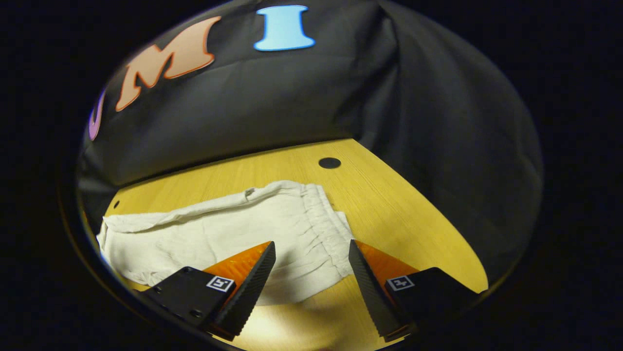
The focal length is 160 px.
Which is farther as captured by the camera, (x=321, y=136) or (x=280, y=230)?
(x=321, y=136)

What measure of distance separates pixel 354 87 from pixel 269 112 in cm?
27.3

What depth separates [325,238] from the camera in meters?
0.179

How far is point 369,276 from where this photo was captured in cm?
7.9

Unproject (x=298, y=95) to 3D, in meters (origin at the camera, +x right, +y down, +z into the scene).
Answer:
(-0.038, -0.254, 0.364)

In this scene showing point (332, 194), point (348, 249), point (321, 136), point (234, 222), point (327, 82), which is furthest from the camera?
point (321, 136)

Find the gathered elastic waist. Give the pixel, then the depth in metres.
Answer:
(324, 224), 0.195 metres

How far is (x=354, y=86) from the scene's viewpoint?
1.287 ft

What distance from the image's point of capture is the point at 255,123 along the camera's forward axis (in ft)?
1.242

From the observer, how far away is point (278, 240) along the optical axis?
0.607ft

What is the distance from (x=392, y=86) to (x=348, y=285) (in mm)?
689

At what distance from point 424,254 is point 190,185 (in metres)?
0.526

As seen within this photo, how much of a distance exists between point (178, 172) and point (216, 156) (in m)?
0.185

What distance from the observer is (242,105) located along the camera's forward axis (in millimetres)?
332

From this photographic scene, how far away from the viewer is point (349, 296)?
0.393ft

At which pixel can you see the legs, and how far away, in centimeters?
(194, 229), 19.3 centimeters

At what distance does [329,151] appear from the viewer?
446 mm

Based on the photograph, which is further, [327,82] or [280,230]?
[327,82]

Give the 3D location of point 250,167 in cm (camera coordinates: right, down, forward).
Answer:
(-16.3, -3.5, 39.0)
